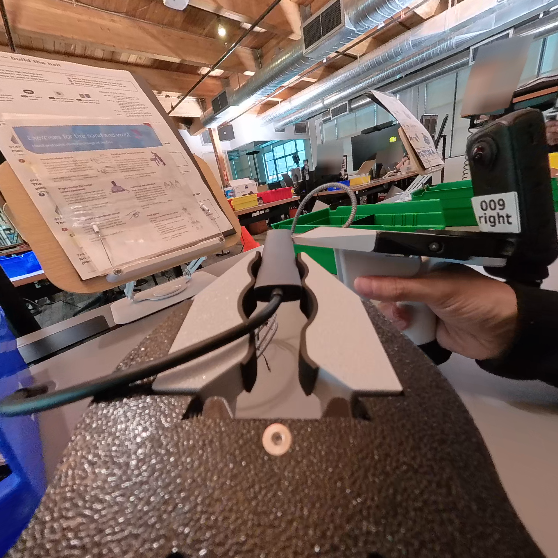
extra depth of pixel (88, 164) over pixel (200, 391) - 34cm
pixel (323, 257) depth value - 47cm
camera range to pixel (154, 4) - 317cm
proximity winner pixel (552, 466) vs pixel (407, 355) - pixel (407, 355)
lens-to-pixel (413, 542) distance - 4cm
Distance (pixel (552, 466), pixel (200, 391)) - 22cm
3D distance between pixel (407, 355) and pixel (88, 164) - 54cm
